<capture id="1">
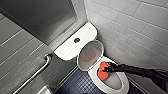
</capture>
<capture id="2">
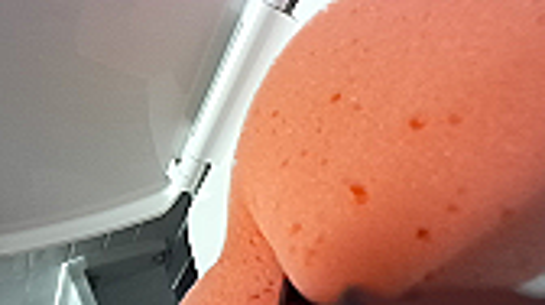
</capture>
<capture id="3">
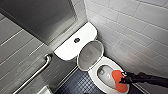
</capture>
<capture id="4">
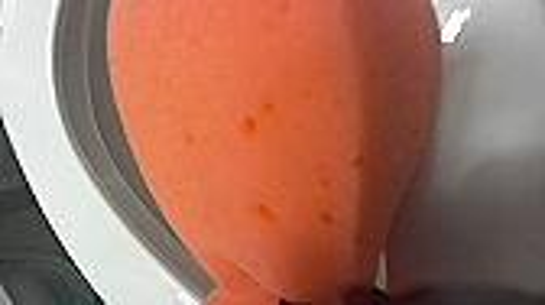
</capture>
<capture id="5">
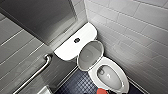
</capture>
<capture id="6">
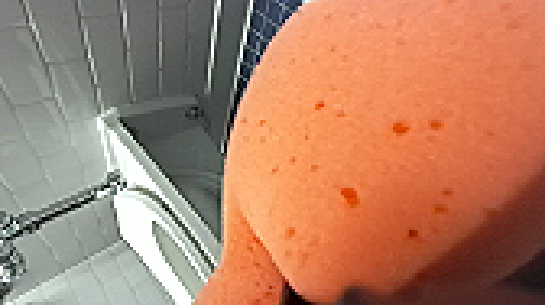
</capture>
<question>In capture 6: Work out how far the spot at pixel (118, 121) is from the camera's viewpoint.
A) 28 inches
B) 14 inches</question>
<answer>A) 28 inches</answer>
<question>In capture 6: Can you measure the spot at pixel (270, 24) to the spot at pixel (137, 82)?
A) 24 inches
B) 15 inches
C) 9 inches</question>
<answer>B) 15 inches</answer>
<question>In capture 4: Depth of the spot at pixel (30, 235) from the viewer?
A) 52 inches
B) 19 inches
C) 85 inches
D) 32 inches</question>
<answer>D) 32 inches</answer>
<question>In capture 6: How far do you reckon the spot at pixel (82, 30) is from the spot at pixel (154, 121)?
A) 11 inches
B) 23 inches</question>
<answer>A) 11 inches</answer>
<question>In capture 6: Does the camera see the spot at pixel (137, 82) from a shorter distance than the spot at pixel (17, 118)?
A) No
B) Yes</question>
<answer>A) No</answer>
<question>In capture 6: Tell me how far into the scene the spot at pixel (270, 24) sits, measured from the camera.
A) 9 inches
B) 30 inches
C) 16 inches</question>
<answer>B) 30 inches</answer>
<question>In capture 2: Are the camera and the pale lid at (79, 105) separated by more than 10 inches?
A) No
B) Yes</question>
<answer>A) No</answer>
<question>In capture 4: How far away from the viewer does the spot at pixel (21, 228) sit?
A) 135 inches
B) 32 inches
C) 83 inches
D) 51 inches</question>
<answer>B) 32 inches</answer>
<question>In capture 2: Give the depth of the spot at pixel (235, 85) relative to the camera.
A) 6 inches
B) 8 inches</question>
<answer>B) 8 inches</answer>
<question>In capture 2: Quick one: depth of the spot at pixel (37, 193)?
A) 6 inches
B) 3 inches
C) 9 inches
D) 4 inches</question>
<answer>C) 9 inches</answer>
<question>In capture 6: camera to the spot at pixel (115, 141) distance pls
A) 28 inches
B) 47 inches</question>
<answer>A) 28 inches</answer>
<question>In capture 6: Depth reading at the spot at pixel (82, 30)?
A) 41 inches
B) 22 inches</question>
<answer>B) 22 inches</answer>
